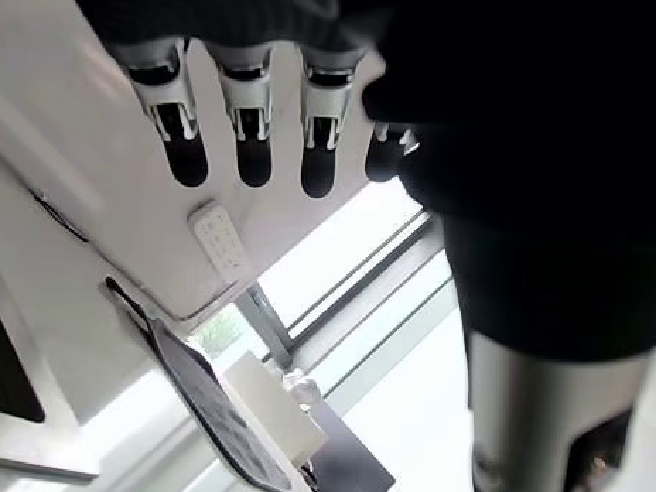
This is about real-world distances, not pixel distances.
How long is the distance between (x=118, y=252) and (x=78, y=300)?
1.266ft

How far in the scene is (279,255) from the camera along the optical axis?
42.07 inches

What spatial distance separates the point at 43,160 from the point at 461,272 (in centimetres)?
66.8

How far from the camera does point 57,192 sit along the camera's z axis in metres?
0.621

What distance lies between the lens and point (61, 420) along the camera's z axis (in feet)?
0.634

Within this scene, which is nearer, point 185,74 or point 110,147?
point 185,74

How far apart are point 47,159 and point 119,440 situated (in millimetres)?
493

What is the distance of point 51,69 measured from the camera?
538 millimetres

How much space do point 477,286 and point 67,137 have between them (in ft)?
2.173

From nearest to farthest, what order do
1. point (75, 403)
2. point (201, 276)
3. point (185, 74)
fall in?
1. point (185, 74)
2. point (75, 403)
3. point (201, 276)

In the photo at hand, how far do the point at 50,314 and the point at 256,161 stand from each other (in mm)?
213

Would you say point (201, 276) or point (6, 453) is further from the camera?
point (201, 276)

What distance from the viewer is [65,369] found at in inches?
9.63

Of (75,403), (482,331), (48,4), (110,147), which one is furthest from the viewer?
(110,147)

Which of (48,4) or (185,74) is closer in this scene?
(185,74)

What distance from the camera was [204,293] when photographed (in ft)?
3.144

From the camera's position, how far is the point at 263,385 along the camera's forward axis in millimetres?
1049

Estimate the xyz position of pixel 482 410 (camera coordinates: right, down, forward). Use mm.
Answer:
(27, 29, 75)

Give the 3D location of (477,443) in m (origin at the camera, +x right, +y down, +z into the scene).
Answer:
(0.027, 0.036, 0.080)

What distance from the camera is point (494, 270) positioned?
0.196 ft

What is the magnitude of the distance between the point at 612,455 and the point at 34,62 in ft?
2.116

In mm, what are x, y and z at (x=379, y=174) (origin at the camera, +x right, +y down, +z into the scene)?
(20, -28, 177)

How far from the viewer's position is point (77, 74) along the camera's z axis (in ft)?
1.837
